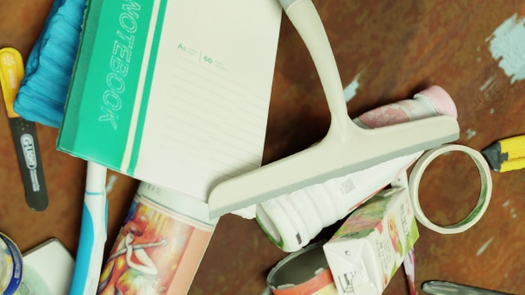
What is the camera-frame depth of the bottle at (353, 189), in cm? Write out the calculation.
Edges: (271, 239), (443, 89)
Real size across the view ≈ 19.7 cm
Apparent size = √((443 - 271)² + (239 - 89)²) = 228 px
Focal length ≈ 790 px
Depth = focal length · real size / apparent size = 790 · 19.7 / 228 = 68.3 cm
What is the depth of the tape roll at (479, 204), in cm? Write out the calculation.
Edges: (450, 143), (450, 234)
Real size across the view ≈ 8.7 cm
Apparent size = 234 - 143 = 91 px
Depth = focal length · real size / apparent size = 790 · 8.7 / 91 = 75.5 cm
